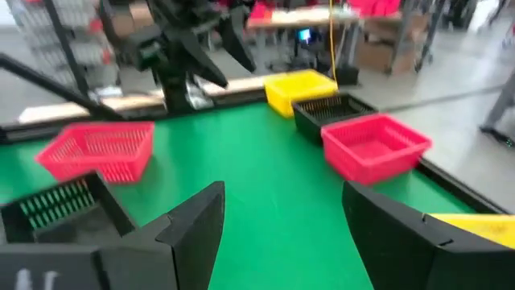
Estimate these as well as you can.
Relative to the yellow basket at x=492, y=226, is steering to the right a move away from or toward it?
Toward.

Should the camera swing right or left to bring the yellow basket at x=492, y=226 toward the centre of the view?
Right.

